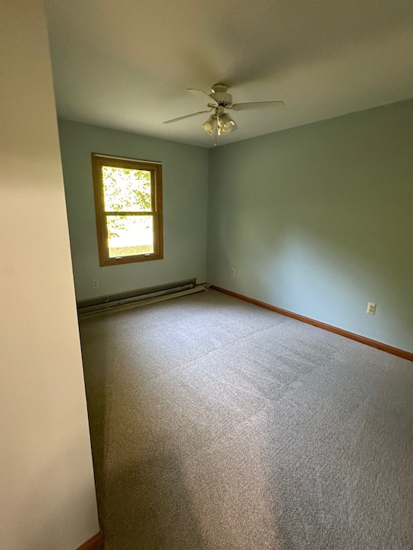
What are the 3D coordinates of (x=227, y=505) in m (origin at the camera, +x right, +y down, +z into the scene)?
(0.10, 1.14, 1.29)

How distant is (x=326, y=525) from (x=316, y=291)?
2334 millimetres

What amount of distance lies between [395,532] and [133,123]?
3831 mm

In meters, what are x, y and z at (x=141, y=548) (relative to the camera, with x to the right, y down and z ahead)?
(-0.29, 1.19, 1.12)

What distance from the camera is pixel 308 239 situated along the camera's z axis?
3187mm

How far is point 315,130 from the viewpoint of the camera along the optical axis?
2.93 meters

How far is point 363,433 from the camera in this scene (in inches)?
68.6

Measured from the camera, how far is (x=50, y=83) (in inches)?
25.6

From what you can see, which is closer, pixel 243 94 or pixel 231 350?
pixel 243 94

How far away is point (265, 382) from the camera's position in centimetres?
219

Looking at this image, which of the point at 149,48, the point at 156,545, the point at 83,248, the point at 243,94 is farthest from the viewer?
the point at 83,248

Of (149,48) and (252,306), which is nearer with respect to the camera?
(149,48)

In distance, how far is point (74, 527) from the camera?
3.34 feet

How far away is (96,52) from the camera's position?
1570 millimetres

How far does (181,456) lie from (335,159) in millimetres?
3085

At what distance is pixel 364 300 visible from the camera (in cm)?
284

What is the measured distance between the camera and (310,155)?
301cm

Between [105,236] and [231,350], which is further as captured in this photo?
[105,236]

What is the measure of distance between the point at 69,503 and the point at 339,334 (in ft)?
9.60

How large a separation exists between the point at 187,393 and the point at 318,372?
1202 mm

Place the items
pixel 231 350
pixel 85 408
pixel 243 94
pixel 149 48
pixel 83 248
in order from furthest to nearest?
pixel 83 248 → pixel 231 350 → pixel 243 94 → pixel 149 48 → pixel 85 408

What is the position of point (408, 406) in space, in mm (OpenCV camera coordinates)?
(1501, 982, 2004)

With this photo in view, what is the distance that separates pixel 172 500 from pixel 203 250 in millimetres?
3569
